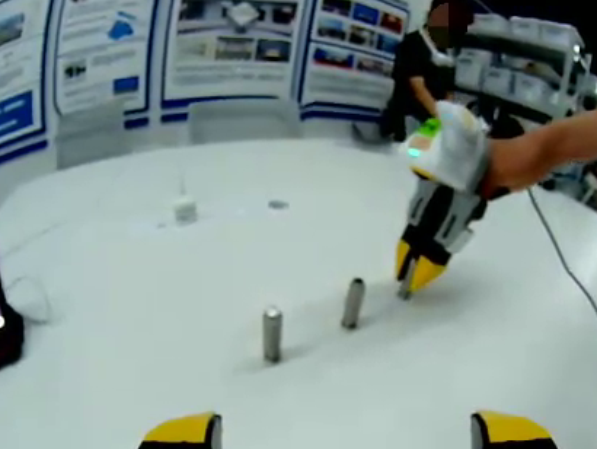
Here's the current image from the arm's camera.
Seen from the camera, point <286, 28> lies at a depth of 1.93 metres.
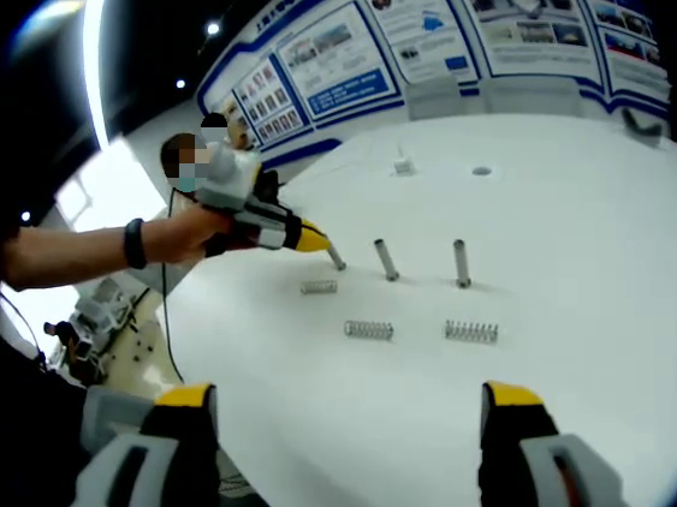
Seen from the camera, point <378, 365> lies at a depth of 0.22 metres.
